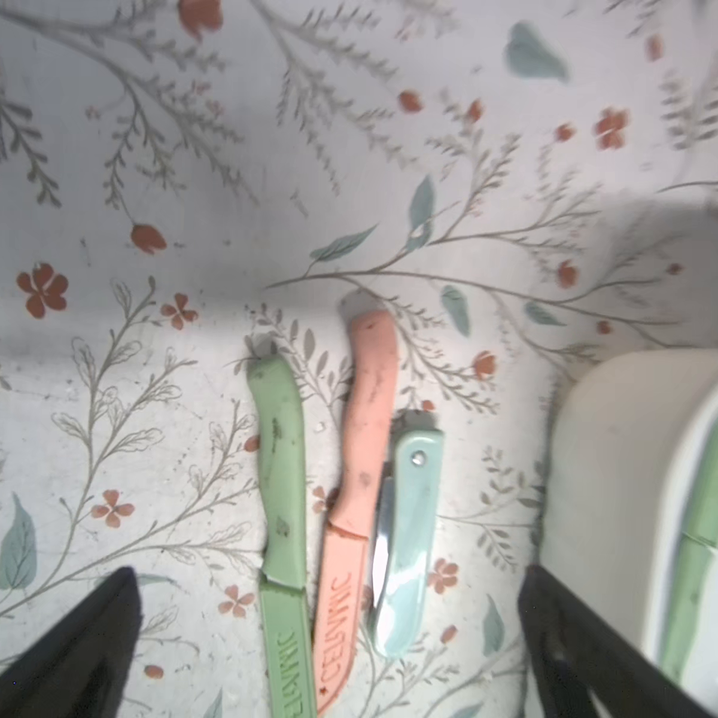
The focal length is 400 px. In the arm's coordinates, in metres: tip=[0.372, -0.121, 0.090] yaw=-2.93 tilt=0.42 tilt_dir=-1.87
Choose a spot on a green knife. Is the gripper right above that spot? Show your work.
Green knife: pixel (281, 498)
Spot straight below the gripper: (294, 483)
Gap right in the picture ≈ -0.005 m
Gap up in the picture ≈ -0.005 m
Picture right, in the arm's axes = (cos(yaw), sin(yaw)) = (cos(-2.93), sin(-2.93)) = (-0.978, -0.210)
Picture up, in the arm's axes = (-sin(yaw), cos(yaw)) = (0.210, -0.978)
Move = gap right * picture right + gap up * picture up = -0.005 * (-0.978, -0.210) + (-0.005) * (0.210, -0.978) = (0.004, 0.006) m
Target = tip + move = (0.372, -0.121) + (0.004, 0.006) = (0.376, -0.115) m
Length of the move = sqrt(0.004^2 + 0.006^2) = 0.007 m
Lined up (within 0.02 m)? 0.007 < 0.02, so yes
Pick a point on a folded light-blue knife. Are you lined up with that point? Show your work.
Folded light-blue knife: pixel (407, 541)
Spot straight below the gripper: (294, 483)
Gap right in the picture ≈ 0.048 m
Gap up in the picture ≈ -0.030 m
Picture right, in the arm's axes = (cos(yaw), sin(yaw)) = (cos(-2.93), sin(-2.93)) = (-0.978, -0.210)
Picture up, in the arm's axes = (-sin(yaw), cos(yaw)) = (0.210, -0.978)
Move = gap right * picture right + gap up * picture up = 0.048 * (-0.978, -0.210) + (-0.030) * (0.210, -0.978) = (-0.053, 0.019) m
Target = tip + move = (0.372, -0.121) + (-0.053, 0.019) = (0.319, -0.102) m
Length of the move = sqrt((-0.053)^2 + 0.019^2) = 0.056 m
Lined up (within 0.02 m)? 0.056 >= 0.02, so no
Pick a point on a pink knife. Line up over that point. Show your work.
Pink knife: pixel (359, 485)
Spot straight below the gripper: (294, 483)
Gap right in the picture ≈ 0.027 m
Gap up in the picture ≈ -0.005 m
Picture right, in the arm's axes = (cos(yaw), sin(yaw)) = (cos(-2.93), sin(-2.93)) = (-0.978, -0.210)
Picture up, in the arm's axes = (-sin(yaw), cos(yaw)) = (0.210, -0.978)
Move = gap right * picture right + gap up * picture up = 0.027 * (-0.978, -0.210) + (-0.005) * (0.210, -0.978) = (-0.027, -0.001) m
Target = tip + move = (0.372, -0.121) + (-0.027, -0.001) = (0.345, -0.122) m
Length of the move = sqrt((-0.027)^2 + (-0.001)^2) = 0.027 m
Lined up before the move (within 0.02 m)? 0.027 >= 0.02, so no
